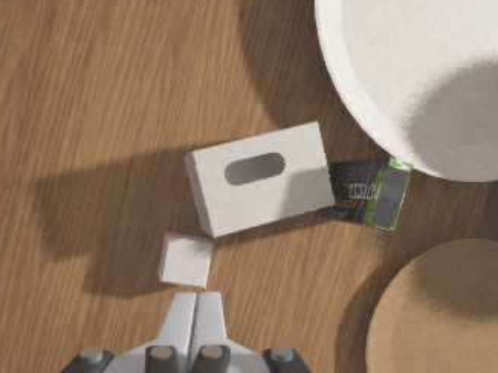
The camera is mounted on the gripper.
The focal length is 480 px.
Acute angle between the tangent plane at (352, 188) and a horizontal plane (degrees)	90°
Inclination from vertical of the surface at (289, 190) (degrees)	90°
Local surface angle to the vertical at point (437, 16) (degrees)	90°
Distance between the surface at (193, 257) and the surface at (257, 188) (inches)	2 in
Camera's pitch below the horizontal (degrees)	77°
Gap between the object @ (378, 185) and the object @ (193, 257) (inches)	3 in
